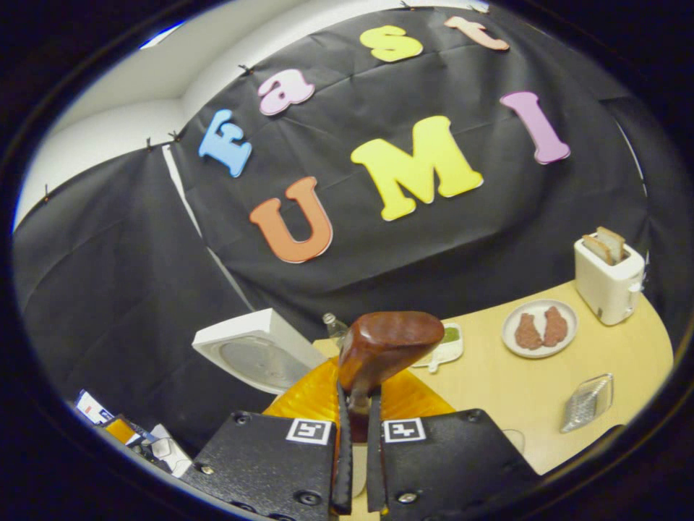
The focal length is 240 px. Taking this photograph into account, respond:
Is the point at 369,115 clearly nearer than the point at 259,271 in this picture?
Yes

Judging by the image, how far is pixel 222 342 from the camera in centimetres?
31.9

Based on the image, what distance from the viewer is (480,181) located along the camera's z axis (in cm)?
61.1

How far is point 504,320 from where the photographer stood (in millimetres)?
504

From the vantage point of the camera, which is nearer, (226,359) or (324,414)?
(324,414)

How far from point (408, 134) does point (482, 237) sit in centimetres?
44.9

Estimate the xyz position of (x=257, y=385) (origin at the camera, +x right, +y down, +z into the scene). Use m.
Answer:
(-0.196, 0.305, 0.413)

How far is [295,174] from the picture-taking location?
2.527 feet

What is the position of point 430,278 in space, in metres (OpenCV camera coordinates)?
(0.288, 0.069, 0.769)

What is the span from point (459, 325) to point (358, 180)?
0.61 meters

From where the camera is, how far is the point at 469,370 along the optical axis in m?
0.45

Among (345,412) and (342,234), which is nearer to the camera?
(345,412)

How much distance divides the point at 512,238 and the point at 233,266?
3.515 ft

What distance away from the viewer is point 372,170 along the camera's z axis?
0.71m

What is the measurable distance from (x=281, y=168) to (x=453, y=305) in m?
0.85

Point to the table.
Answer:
[538, 390]

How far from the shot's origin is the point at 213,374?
3.226 ft

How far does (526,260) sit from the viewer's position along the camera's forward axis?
635 millimetres
